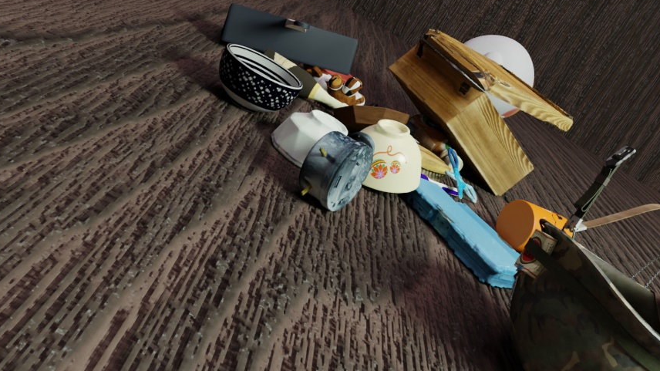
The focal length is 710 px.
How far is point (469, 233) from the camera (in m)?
1.006
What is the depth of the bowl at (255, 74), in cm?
100.7
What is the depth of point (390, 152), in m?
0.972
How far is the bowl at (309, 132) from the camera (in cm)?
95.4
